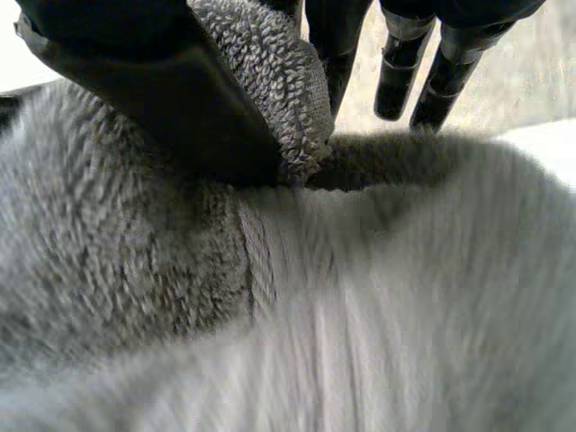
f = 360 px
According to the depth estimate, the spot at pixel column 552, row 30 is 42.4 cm from the camera.
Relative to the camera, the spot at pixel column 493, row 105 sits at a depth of 50.1 cm.
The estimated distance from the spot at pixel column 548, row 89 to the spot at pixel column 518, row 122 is 5.2 cm.
